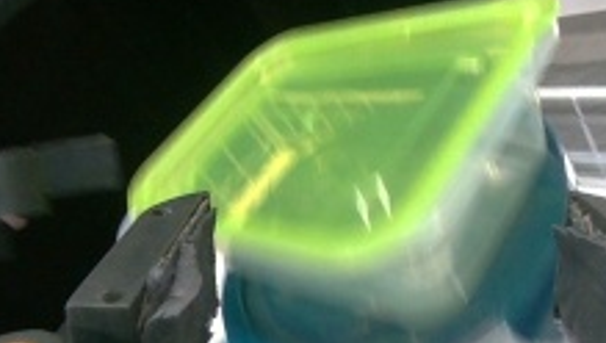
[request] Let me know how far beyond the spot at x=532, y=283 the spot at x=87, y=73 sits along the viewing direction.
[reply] 1.09 m.
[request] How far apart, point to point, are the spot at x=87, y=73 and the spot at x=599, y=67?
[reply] 1.51 m.
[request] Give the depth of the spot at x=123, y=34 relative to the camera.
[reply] 1.31 m.
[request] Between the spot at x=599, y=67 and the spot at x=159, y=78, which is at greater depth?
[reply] The spot at x=599, y=67.
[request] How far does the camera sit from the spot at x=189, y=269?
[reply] 0.09 m.
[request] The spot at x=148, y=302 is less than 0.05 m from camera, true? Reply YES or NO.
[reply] NO.
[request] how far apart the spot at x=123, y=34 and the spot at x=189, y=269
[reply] 1.31 m.
